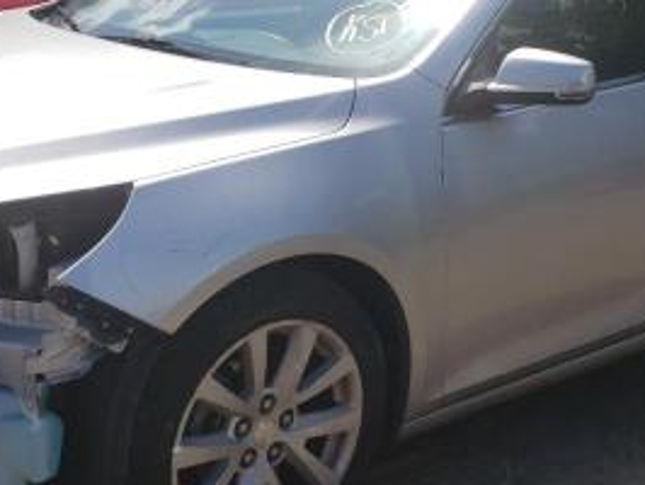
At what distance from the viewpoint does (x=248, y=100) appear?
312cm

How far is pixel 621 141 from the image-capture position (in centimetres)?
373

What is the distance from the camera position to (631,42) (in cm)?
392

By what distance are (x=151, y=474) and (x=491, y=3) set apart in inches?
61.7

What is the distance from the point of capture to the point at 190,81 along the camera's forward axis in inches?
128

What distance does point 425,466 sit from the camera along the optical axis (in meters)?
3.92

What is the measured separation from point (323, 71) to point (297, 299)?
686 millimetres

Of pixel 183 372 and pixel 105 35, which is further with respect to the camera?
pixel 105 35

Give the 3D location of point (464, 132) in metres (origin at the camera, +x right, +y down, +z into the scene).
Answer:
(0.37, -0.29, 3.32)

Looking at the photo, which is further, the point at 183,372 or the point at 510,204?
the point at 510,204

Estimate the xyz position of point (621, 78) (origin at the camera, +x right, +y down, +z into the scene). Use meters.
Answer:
(0.91, -0.50, 3.84)

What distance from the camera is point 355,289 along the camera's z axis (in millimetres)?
3190

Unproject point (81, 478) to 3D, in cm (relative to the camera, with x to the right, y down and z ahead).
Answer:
(-54, 53, 284)

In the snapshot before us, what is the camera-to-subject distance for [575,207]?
11.8 feet

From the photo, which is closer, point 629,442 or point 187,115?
point 187,115

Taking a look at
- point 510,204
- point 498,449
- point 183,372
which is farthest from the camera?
point 498,449

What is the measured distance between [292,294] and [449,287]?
1.71 feet

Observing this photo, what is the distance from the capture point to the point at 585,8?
3784mm

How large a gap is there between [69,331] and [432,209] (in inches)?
39.1

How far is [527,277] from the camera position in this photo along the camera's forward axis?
11.5 feet

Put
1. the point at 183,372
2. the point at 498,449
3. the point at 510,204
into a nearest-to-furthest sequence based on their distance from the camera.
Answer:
1. the point at 183,372
2. the point at 510,204
3. the point at 498,449

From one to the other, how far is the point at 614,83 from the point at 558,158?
0.43 m

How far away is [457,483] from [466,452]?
236 millimetres
